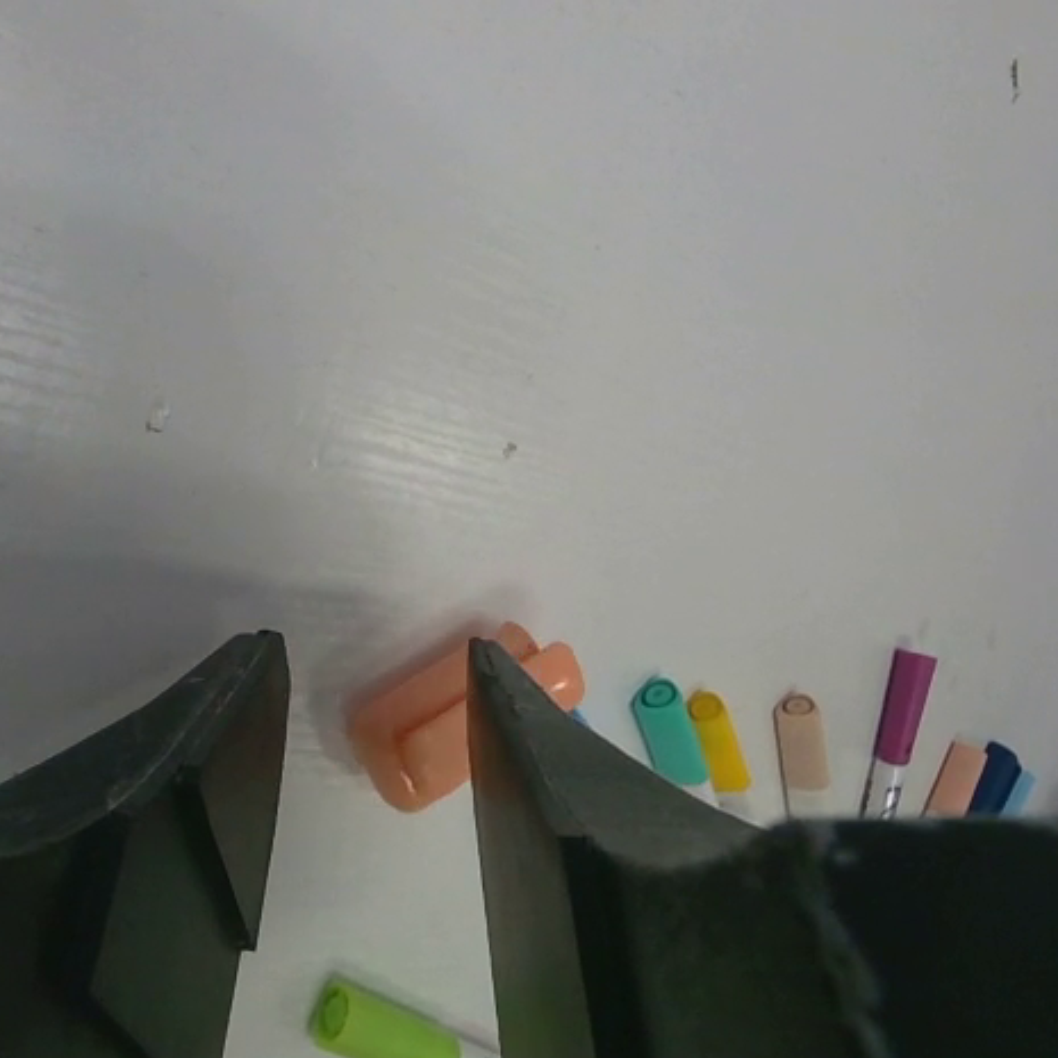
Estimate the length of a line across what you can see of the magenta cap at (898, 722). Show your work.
True size ≈ 4.1 cm
Endpoints: (889, 763), (916, 653)
Size in pixels = sqrt((916 - 889)^2 + (763 - 653)^2) = 113 px
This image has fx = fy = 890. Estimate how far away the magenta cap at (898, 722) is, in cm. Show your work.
Depth = focal length * true size / size in pixels = 890 * 4.1 / 113 = 32.3 cm
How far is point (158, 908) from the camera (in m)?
0.078
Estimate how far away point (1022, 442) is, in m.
0.335
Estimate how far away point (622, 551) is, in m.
0.211
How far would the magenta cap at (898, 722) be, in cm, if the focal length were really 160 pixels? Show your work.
Depth = focal length * true size / size in pixels = 160 * 4.1 / 113 = 5.8 cm
